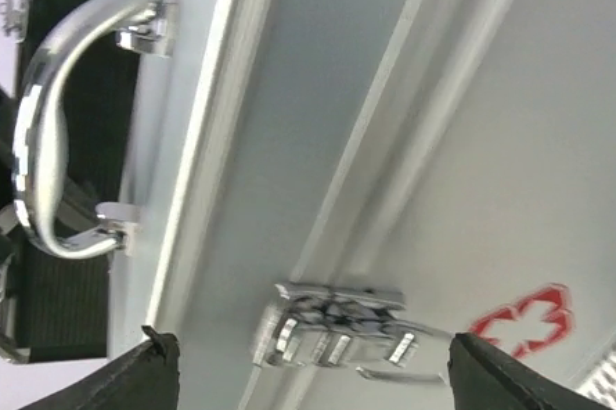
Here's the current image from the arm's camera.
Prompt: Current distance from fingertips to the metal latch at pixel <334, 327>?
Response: 0.7cm

